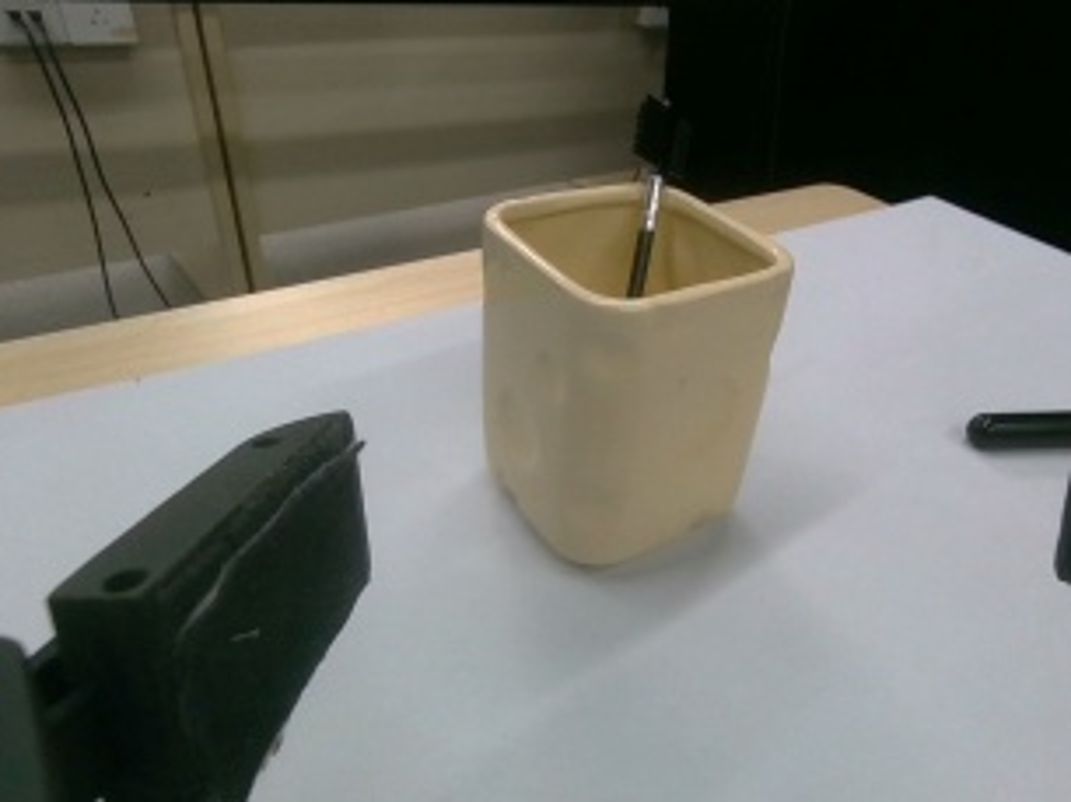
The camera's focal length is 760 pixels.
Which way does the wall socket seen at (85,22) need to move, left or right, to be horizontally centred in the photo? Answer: Right
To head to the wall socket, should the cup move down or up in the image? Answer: Up
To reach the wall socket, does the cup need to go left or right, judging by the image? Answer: Left
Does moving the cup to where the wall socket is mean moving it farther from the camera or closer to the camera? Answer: Farther
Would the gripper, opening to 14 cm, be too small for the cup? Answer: Nope
